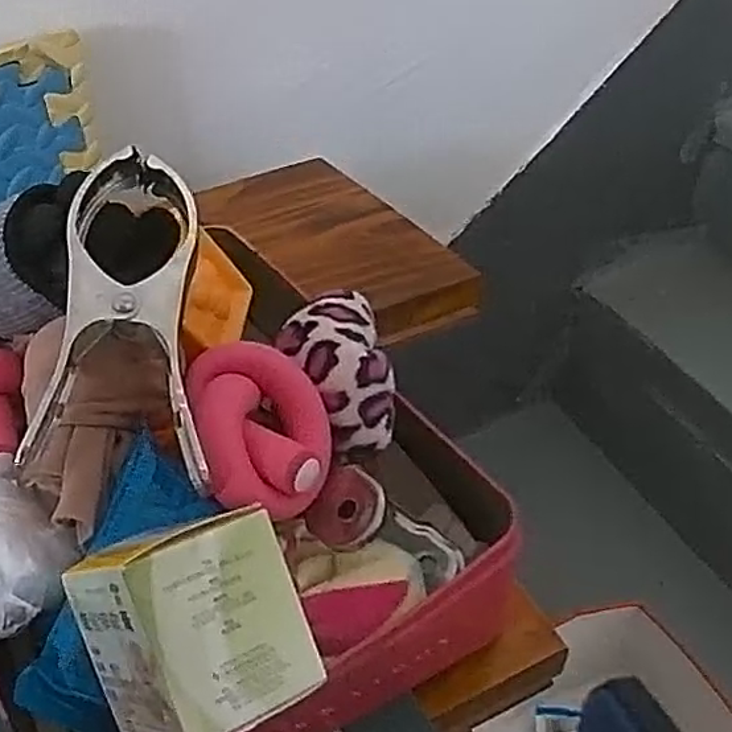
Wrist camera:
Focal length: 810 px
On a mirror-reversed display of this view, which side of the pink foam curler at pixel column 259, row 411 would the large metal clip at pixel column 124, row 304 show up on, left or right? right
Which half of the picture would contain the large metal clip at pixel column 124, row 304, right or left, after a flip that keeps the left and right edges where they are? left
